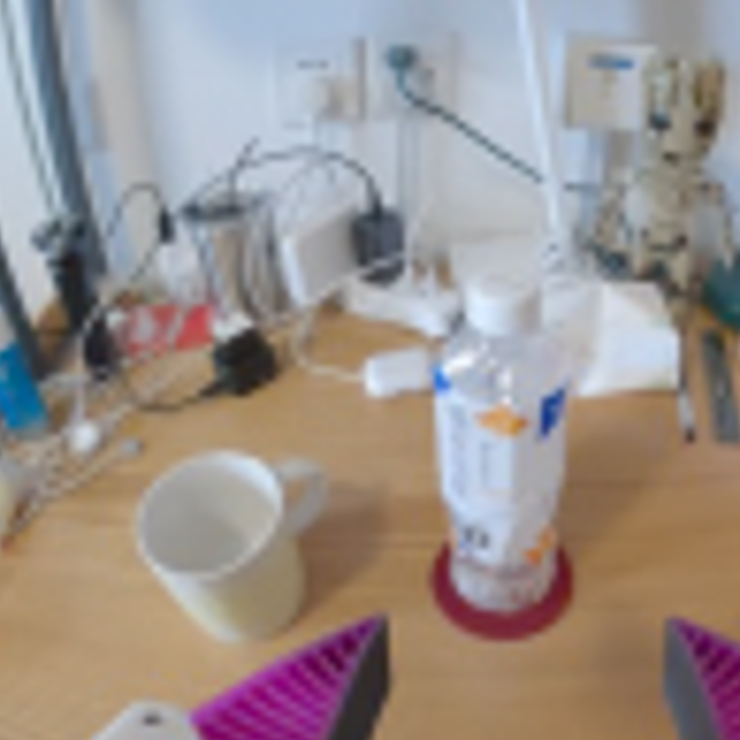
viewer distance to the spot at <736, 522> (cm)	38
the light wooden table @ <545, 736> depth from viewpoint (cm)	30
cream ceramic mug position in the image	<217, 537>
